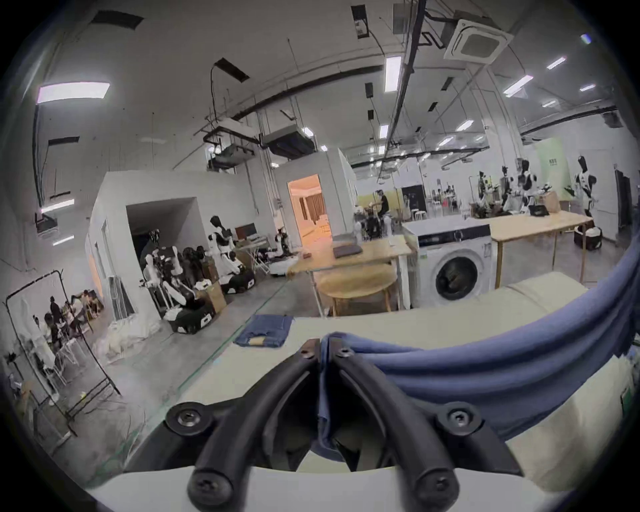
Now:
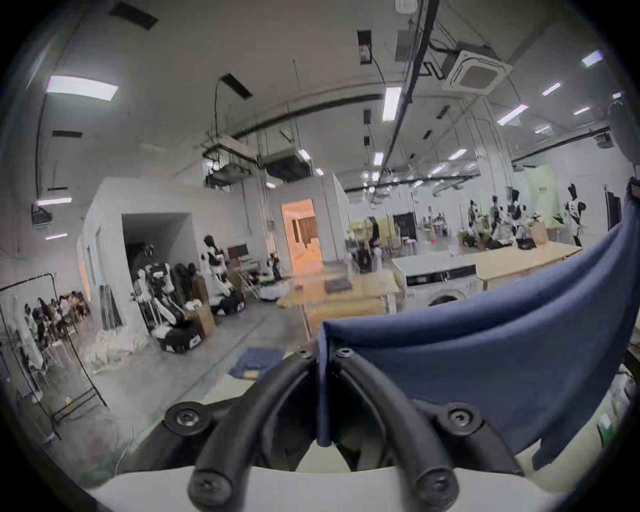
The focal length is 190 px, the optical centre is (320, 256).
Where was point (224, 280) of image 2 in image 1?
[233, 259]
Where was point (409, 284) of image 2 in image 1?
[421, 244]
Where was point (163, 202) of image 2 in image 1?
[167, 189]
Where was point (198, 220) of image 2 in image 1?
[203, 203]
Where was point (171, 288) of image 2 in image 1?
[180, 270]
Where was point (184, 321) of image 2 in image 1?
[195, 300]
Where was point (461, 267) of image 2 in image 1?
[475, 227]
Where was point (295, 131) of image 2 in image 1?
[296, 108]
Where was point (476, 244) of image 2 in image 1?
[487, 216]
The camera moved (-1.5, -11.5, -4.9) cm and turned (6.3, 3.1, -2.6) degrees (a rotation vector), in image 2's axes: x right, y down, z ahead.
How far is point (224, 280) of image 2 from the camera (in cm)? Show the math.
In image 1: (233, 259)
Lens distortion: too large to triangulate
Depth by eye ≈ 337.3 cm
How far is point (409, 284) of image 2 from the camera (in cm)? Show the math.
In image 1: (421, 244)
Lens distortion: too large to triangulate
Depth by eye ≈ 120.7 cm
